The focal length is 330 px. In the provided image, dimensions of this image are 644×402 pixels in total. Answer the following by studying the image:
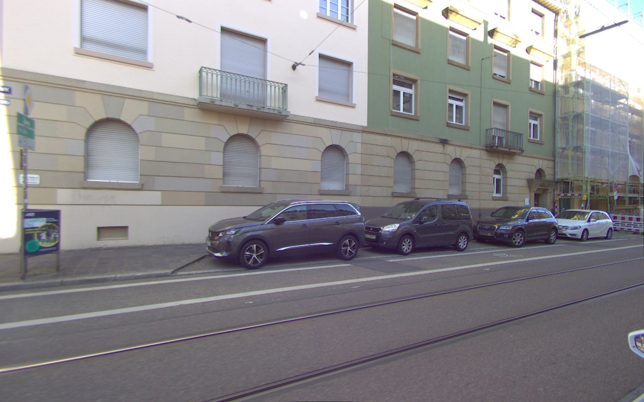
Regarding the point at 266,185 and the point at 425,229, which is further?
the point at 266,185

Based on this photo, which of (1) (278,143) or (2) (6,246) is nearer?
(2) (6,246)

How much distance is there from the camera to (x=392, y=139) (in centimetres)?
1547

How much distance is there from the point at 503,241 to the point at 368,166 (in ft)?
21.9

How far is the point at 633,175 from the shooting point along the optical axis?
30514mm

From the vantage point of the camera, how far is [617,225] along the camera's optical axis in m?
22.3

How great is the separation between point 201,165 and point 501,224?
11.9 m

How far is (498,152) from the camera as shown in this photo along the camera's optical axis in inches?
778

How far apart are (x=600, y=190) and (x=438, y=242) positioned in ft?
79.0

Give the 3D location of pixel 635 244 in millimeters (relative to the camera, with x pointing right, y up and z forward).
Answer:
(12704, -1606, 13478)

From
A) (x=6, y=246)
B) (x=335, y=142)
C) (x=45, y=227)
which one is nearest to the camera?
(x=45, y=227)

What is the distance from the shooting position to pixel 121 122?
10.2 m

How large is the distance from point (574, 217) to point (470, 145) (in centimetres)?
626

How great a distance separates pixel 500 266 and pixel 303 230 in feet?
16.7

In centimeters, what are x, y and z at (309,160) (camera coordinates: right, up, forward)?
(-59, 166, 1325)

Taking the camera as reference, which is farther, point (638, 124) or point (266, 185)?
point (638, 124)

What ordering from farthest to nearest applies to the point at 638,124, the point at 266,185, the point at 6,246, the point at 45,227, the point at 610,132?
the point at 638,124 > the point at 610,132 > the point at 266,185 > the point at 6,246 > the point at 45,227

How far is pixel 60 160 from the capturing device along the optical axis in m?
9.26

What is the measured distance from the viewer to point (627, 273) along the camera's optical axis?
755 centimetres

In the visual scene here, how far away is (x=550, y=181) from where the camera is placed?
22.3 meters

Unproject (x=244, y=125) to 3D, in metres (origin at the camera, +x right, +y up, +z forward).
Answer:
(-2.90, 2.69, 11.87)

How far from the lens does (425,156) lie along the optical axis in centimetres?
1663

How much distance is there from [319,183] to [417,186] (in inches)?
216
